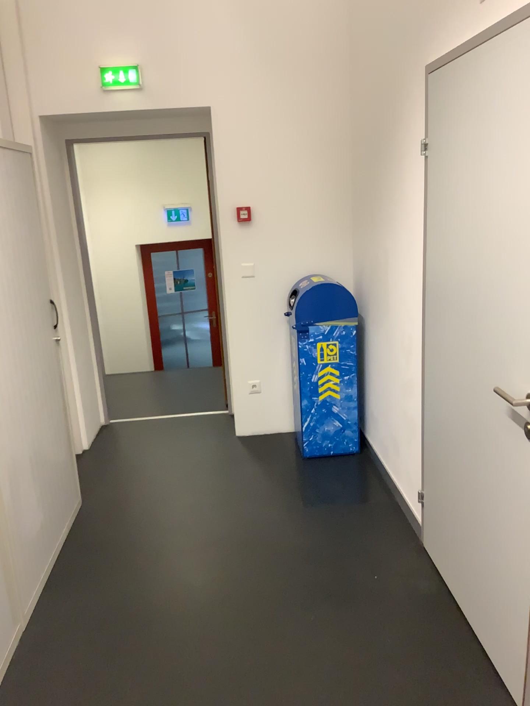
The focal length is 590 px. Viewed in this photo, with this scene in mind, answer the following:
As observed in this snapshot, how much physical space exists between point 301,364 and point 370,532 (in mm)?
1072

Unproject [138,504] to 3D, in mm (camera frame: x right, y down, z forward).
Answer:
(-678, 860, 3193)

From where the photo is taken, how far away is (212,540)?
2.84 m

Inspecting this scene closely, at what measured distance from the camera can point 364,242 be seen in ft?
11.4

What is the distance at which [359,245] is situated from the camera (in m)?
3.57

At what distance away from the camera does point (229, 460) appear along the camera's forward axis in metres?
3.69

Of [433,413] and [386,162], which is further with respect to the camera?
[386,162]

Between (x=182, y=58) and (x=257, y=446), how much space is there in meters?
2.41

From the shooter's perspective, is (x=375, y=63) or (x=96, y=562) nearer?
(x=96, y=562)

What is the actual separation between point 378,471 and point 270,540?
0.90 metres

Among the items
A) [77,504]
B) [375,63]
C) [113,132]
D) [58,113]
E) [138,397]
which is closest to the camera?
[375,63]

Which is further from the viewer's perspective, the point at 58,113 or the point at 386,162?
the point at 58,113

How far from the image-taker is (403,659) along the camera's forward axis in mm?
2064

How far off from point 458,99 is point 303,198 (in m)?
1.82

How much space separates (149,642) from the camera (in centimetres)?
220

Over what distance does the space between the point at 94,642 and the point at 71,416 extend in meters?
1.34

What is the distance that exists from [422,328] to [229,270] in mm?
1620

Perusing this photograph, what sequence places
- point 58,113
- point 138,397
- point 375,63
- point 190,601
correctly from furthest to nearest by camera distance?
point 138,397 > point 58,113 > point 375,63 > point 190,601

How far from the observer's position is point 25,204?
9.48ft

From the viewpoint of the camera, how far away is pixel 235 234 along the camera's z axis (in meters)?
3.71

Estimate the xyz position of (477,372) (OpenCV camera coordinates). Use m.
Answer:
(0.70, 0.09, 1.94)

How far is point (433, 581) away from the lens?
2430 millimetres

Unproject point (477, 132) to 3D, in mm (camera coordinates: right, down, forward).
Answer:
(645, -642, 1786)
